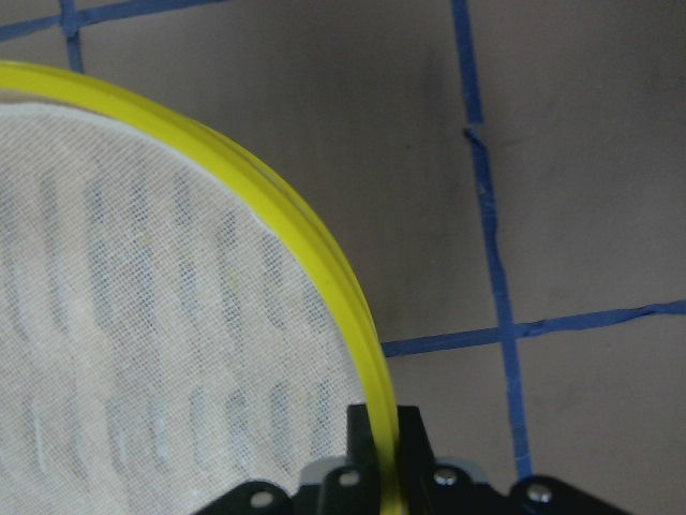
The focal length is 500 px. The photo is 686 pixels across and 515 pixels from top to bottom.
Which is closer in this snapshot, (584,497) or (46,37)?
(584,497)

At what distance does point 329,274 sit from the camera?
12.5cm

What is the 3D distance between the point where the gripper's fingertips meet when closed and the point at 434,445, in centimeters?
18.6

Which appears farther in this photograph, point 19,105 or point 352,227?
point 352,227

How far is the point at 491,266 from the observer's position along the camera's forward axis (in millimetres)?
316

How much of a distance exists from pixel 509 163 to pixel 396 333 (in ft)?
0.420

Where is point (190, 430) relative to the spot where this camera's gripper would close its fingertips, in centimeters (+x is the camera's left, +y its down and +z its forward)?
(6.4, 0.0, 0.7)

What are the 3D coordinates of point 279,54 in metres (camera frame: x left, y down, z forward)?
(0.041, -0.126, 0.309)

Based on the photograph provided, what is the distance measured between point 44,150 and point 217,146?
0.199ft

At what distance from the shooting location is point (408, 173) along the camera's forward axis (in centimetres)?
31.2

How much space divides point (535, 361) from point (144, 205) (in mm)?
263

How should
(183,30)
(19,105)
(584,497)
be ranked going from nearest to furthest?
1. (584,497)
2. (19,105)
3. (183,30)

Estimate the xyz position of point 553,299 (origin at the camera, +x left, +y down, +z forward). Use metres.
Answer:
(-0.132, 0.027, 0.316)

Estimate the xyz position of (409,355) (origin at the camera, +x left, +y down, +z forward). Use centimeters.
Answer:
(-4.2, 6.3, 32.3)

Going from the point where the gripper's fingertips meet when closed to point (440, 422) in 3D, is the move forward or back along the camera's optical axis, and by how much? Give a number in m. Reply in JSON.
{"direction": "forward", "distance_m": 0.166}

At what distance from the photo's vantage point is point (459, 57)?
305 millimetres

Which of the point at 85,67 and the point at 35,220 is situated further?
the point at 85,67

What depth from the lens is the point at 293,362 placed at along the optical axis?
6.25 inches

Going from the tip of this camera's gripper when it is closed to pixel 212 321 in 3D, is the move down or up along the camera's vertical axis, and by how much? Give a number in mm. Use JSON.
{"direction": "up", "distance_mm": 37}

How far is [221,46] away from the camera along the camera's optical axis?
31.0cm

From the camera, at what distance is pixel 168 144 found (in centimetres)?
12.0

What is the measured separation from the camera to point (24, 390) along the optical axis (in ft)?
0.542

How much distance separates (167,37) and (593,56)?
262mm

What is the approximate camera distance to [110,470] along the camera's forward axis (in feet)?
0.562

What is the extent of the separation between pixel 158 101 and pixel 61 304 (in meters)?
0.194

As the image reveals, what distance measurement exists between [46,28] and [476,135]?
0.279 meters

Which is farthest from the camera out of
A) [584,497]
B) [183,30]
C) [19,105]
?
[183,30]
